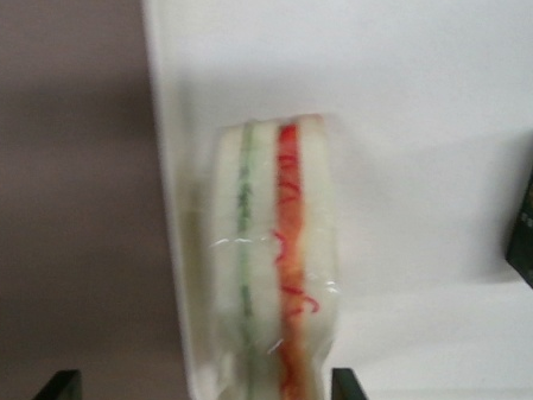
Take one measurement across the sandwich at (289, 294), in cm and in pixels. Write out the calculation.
Physical size: about 4.3 cm
Endpoints: (208, 294), (337, 294)
Size in the image = 337 - 208 = 129 px
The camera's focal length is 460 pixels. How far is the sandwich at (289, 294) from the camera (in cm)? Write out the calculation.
Distance from the camera = focal length * physical size / size in the image = 460 * 4.3 / 129 = 15.3 cm
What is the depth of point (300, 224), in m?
0.15
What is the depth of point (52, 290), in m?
0.25
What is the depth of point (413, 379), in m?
0.27
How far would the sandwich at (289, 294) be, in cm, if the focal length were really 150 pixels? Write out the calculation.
Distance from the camera = focal length * physical size / size in the image = 150 * 4.3 / 129 = 5.0 cm
